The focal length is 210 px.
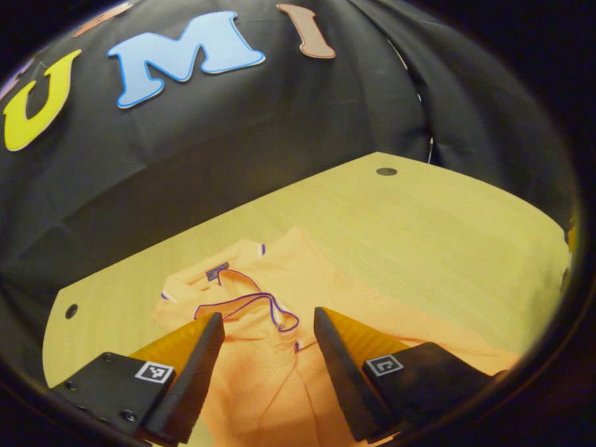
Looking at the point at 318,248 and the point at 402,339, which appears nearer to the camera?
the point at 402,339

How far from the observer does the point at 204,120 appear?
0.40 meters

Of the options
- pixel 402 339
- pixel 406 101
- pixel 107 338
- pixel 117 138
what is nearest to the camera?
pixel 402 339

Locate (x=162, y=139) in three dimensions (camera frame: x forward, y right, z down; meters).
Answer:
(0.374, -0.302, -0.227)

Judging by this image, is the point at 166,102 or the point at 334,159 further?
the point at 334,159

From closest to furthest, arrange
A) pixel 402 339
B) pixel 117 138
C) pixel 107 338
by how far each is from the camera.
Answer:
pixel 402 339
pixel 107 338
pixel 117 138

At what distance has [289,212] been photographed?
40.6 cm

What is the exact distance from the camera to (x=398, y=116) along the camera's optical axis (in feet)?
2.20

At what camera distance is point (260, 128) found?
1.558ft

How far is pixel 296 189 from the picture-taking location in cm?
50.8

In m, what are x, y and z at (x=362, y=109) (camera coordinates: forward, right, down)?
(0.590, 0.234, -0.432)

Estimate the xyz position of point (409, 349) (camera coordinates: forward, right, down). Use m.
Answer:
(0.072, 0.057, 0.066)

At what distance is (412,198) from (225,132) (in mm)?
444

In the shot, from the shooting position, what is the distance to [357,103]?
57.3 cm

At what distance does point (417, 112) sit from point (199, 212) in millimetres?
872

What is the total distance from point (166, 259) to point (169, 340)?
1.056 ft

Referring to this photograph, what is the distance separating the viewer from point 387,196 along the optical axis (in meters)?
0.39

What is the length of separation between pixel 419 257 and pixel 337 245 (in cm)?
11.9

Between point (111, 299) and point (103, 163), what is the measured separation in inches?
14.07

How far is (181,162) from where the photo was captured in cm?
42.2

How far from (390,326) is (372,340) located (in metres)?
0.09

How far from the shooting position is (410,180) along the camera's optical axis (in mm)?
432

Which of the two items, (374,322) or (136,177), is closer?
(374,322)
